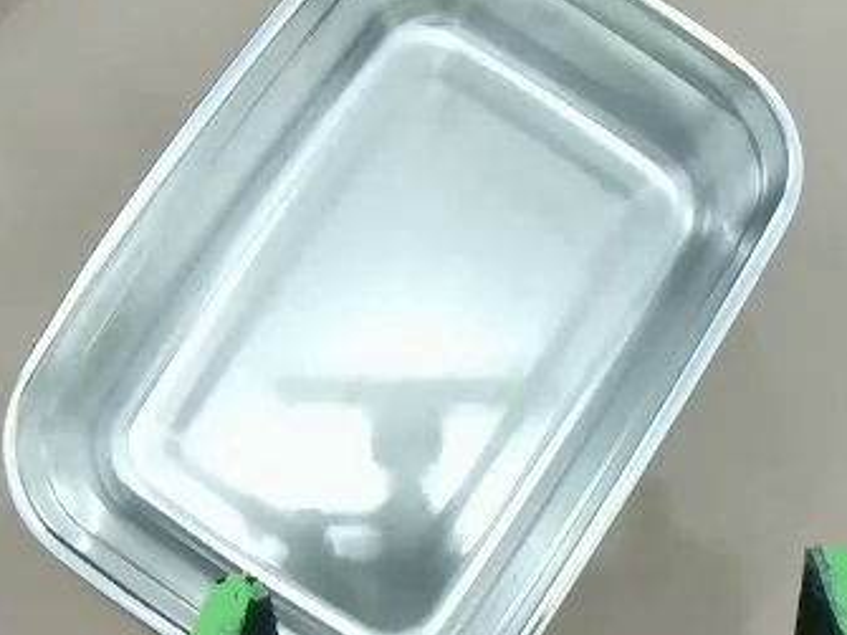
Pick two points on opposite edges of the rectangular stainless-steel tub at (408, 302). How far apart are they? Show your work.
Real size ≈ 12.8 cm
Opposite edges: (163, 158), (643, 464)
Size in the image = √((643 - 163)² + (464 - 158)²) = 569 px
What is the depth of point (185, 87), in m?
0.248
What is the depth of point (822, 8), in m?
0.278
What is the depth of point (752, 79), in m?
0.210
